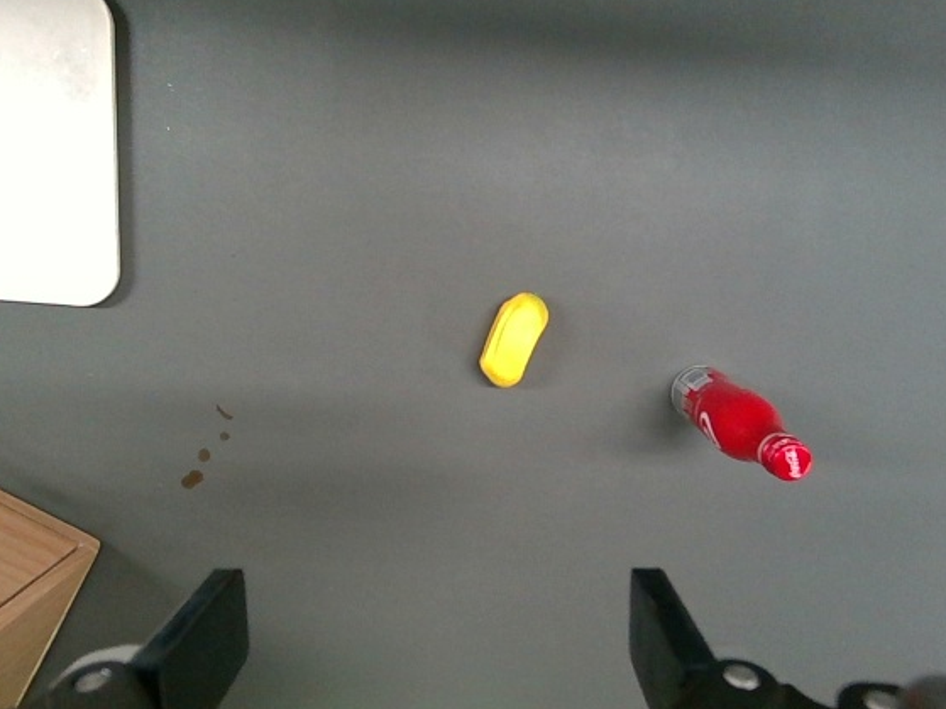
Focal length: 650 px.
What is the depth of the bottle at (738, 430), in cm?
49.2
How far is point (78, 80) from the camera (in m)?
0.541
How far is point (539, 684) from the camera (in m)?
0.654
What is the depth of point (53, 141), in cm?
55.0
